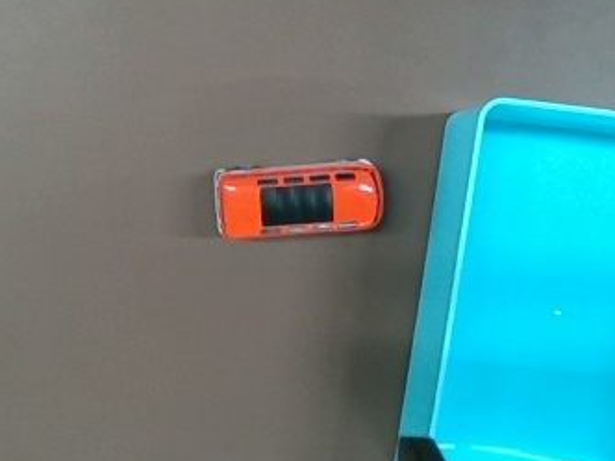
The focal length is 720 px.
(1) Image-space vertical direction needed to move the blue box at pixel (x=606, y=299) onto the bus: up or down?
Solution: Up.
(2) if the fingers only open to 10 centimeters, is the bus too wide for them? True or false?
Solution: False.
(3) What horizontal direction, left or right, takes the blue box at pixel (x=606, y=299) to the bus in this picture?
Solution: Left.
